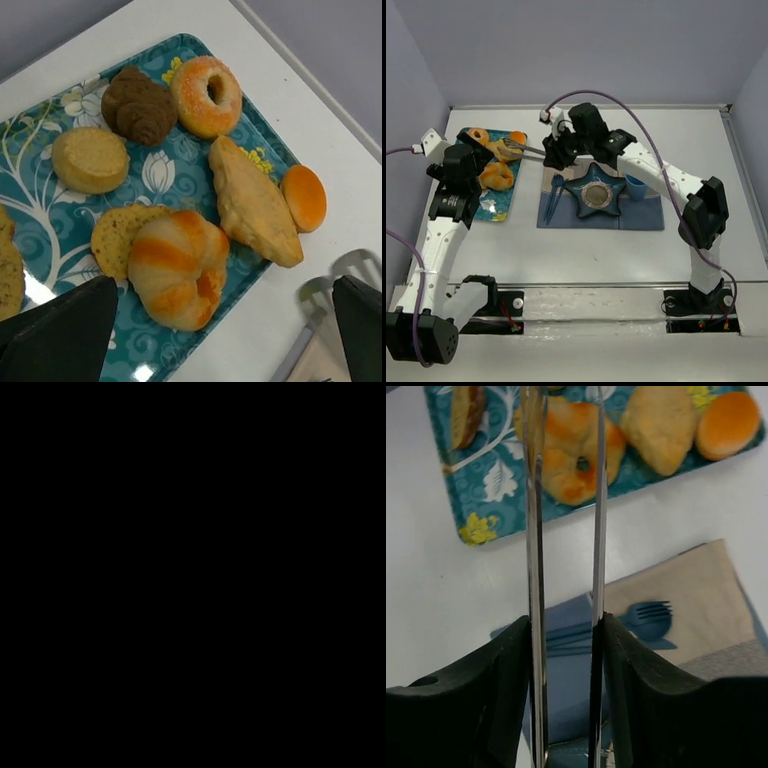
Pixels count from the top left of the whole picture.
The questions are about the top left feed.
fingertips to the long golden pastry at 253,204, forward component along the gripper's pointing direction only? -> 19.3 centimetres
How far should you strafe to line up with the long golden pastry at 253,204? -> right: 2.0 centimetres
